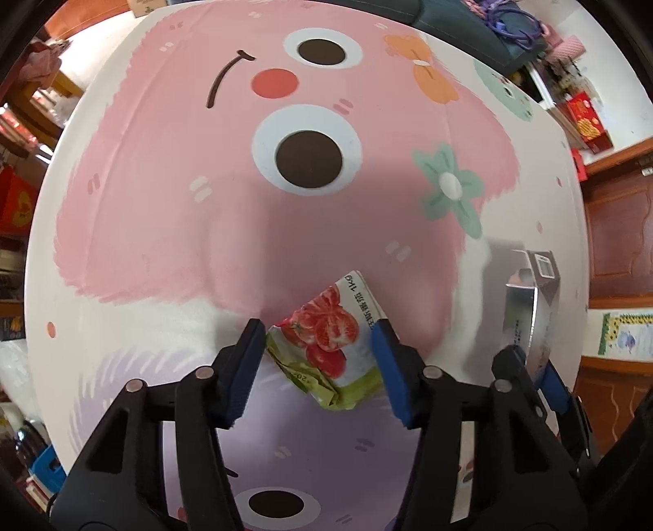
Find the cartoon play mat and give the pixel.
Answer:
(163, 212)

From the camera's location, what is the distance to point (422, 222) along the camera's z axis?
164 mm

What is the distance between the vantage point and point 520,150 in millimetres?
205

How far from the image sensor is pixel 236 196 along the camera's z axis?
14.5cm

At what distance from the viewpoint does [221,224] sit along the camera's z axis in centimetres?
14.1

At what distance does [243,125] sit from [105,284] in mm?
145

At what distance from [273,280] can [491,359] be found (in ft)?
0.62

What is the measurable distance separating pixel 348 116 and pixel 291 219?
0.09m

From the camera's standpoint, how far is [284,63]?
163mm

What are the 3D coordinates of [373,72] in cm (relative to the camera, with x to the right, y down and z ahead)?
(4.7, -16.5, 17.8)

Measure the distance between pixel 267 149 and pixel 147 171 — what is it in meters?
0.09

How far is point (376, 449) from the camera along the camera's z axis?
138mm

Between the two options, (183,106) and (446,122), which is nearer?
(183,106)

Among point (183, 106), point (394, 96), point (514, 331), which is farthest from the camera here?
point (394, 96)

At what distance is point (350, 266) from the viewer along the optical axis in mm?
151

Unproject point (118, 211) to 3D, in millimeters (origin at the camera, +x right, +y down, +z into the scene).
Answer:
(-138, -31, 129)

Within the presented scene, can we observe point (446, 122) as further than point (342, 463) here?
Yes

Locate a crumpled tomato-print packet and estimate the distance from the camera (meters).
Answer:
(326, 347), 0.120 meters

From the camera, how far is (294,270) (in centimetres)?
14.6
